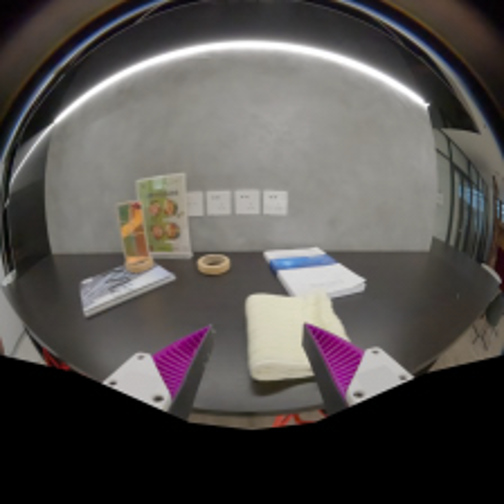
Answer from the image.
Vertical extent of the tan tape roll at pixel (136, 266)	1.5 inches
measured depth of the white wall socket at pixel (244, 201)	27.3 inches
